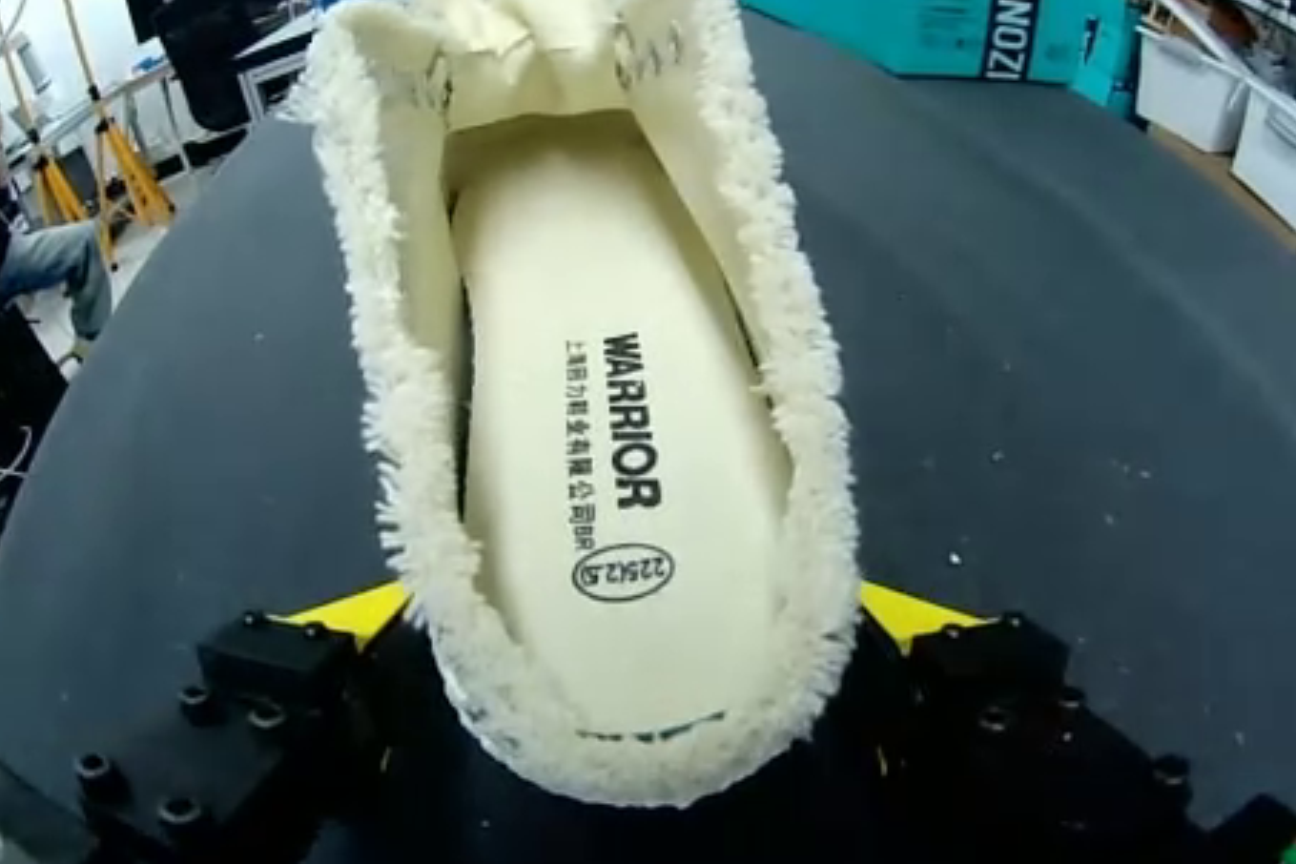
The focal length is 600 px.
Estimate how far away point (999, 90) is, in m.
0.361
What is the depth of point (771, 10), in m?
0.503
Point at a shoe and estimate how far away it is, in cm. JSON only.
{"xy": [596, 344], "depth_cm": 12.6}
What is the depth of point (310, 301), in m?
0.206
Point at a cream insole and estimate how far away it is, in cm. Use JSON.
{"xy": [607, 616], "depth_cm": 8.6}
